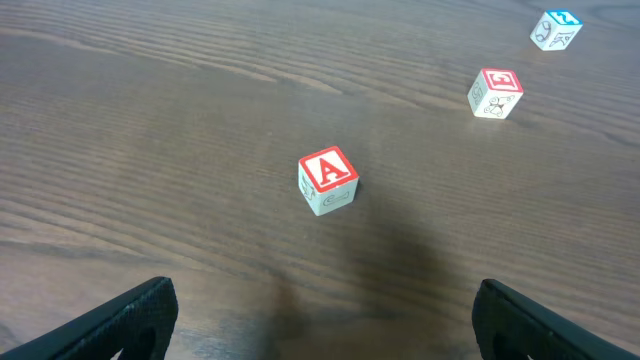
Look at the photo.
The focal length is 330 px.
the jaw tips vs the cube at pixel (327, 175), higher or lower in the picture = lower
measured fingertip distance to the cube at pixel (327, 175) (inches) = 4.6
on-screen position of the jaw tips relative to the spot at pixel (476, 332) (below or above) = above
